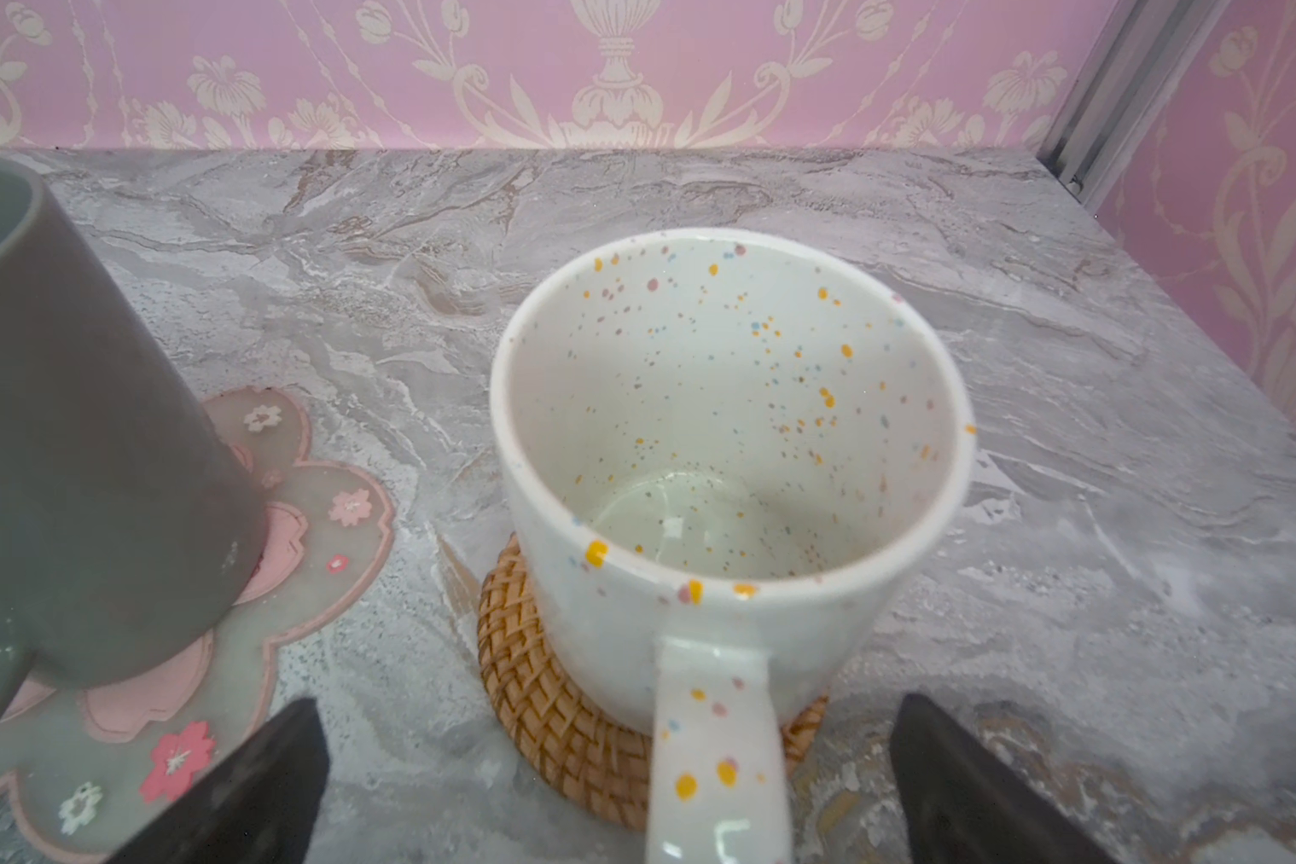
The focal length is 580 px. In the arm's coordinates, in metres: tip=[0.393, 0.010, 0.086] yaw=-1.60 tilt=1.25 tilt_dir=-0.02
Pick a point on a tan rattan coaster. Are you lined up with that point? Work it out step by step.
Tan rattan coaster: at (590, 756)
Spot straight below the gripper: (603, 832)
Offset right in the image ≈ -0.002 m
Offset up in the image ≈ 0.015 m
Image right, in the arm's axes = (cos(yaw), sin(yaw)) = (cos(-1.60), sin(-1.60)) = (-0.029, -1.000)
Image up, in the arm's axes = (-sin(yaw), cos(yaw)) = (1.000, -0.029)
Move = offset right · image right + offset up · image up = -0.002 · (-0.029, -1.000) + 0.015 · (1.000, -0.029) = (0.015, 0.002) m
New position = tip + move = (0.393, 0.010) + (0.015, 0.002) = (0.408, 0.012) m
Length of the move = √(0.015² + 0.002²) = 0.015 m
Lined up (within 0.02 m)? 0.015 < 0.02, so yes
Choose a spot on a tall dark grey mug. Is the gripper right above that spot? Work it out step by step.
Tall dark grey mug: at (15, 489)
Spot straight below the gripper: (603, 832)
Offset right in the image ≈ -0.122 m
Offset up in the image ≈ 0.043 m
Image right, in the arm's axes = (cos(yaw), sin(yaw)) = (cos(-1.60), sin(-1.60)) = (-0.029, -1.000)
Image up, in the arm's axes = (-sin(yaw), cos(yaw)) = (1.000, -0.029)
Move = offset right · image right + offset up · image up = -0.122 · (-0.029, -1.000) + 0.043 · (1.000, -0.029) = (0.047, 0.121) m
New position = tip + move = (0.393, 0.010) + (0.047, 0.121) = (0.440, 0.131) m
Length of the move = √(0.047² + 0.121²) = 0.130 m
Lined up (within 0.02 m)? 0.130 ≥ 0.02, so no
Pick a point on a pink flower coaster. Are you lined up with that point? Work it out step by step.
Pink flower coaster: at (95, 756)
Spot straight below the gripper: (603, 832)
Offset right in the image ≈ -0.140 m
Offset up in the image ≈ 0.018 m
Image right, in the arm's axes = (cos(yaw), sin(yaw)) = (cos(-1.60), sin(-1.60)) = (-0.029, -1.000)
Image up, in the arm's axes = (-sin(yaw), cos(yaw)) = (1.000, -0.029)
Move = offset right · image right + offset up · image up = -0.140 · (-0.029, -1.000) + 0.018 · (1.000, -0.029) = (0.022, 0.139) m
New position = tip + move = (0.393, 0.010) + (0.022, 0.139) = (0.415, 0.149) m
Length of the move = √(0.022² + 0.139²) = 0.141 m
Lined up (within 0.02 m)? 0.141 ≥ 0.02, so no
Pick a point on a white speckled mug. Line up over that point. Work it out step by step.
White speckled mug: at (732, 419)
Spot straight below the gripper: (603, 832)
Offset right in the image ≈ 0.041 m
Offset up in the image ≈ 0.090 m
Image right, in the arm's axes = (cos(yaw), sin(yaw)) = (cos(-1.60), sin(-1.60)) = (-0.029, -1.000)
Image up, in the arm's axes = (-sin(yaw), cos(yaw)) = (1.000, -0.029)
Move = offset right · image right + offset up · image up = 0.041 · (-0.029, -1.000) + 0.090 · (1.000, -0.029) = (0.089, -0.044) m
New position = tip + move = (0.393, 0.010) + (0.089, -0.044) = (0.482, -0.034) m
Length of the move = √(0.089² + (-0.044)²) = 0.099 m
Lined up to begin with (within 0.02 m)? 0.099 ≥ 0.02, so no
